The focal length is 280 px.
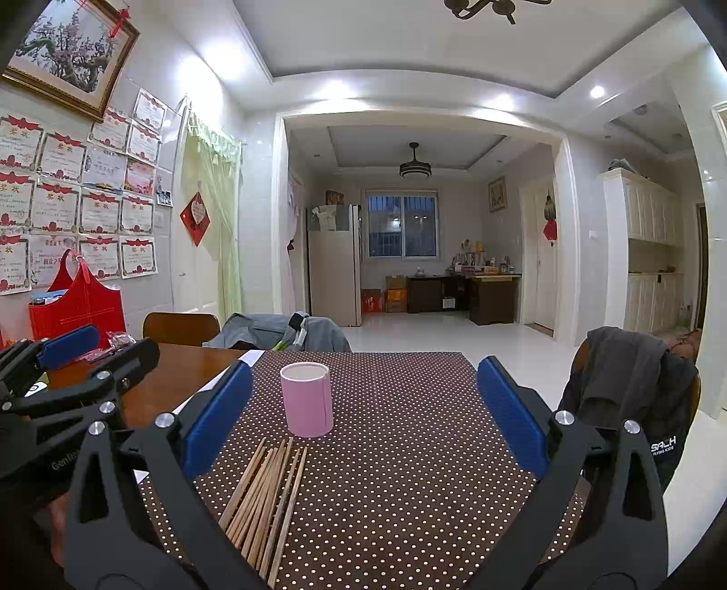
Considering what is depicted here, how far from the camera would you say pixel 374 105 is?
7.497 ft

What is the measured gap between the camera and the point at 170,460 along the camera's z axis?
0.048 m

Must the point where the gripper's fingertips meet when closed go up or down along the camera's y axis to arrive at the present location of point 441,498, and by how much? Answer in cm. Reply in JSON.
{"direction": "down", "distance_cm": 23.1}

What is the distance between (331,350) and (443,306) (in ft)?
13.580

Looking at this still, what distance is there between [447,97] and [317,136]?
1.702 meters

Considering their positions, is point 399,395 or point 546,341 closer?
point 399,395

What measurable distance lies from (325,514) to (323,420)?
0.602 feet

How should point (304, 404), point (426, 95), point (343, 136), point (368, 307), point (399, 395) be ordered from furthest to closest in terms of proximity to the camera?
point (368, 307)
point (343, 136)
point (426, 95)
point (399, 395)
point (304, 404)

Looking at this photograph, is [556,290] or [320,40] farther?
[556,290]

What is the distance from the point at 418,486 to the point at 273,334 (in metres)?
0.769

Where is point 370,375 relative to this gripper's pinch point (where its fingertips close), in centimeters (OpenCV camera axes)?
(1.4, 20.0, 54.2)

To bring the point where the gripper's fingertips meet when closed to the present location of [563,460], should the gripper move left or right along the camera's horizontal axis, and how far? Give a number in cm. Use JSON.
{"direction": "right", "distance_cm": 5.1}

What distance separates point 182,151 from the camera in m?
1.387

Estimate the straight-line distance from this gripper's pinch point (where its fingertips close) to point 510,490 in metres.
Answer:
0.315

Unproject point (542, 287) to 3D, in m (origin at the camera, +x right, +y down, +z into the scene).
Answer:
(2.470, 0.101, 3.341)

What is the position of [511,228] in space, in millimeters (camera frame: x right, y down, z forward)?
(2277, -798, 3865)

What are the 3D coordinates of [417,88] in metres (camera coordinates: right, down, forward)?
(0.487, -1.738, 2.088)

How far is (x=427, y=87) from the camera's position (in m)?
2.059

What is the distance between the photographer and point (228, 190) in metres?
2.114

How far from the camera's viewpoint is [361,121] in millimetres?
2498

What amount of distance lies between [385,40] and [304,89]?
0.871 metres

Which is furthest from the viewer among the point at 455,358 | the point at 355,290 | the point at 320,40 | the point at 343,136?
the point at 355,290

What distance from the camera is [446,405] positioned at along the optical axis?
505 mm

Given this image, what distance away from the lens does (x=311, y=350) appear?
3.024ft

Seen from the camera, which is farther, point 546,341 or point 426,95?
point 546,341

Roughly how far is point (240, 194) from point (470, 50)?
2363 mm

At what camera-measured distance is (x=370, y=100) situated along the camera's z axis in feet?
7.479
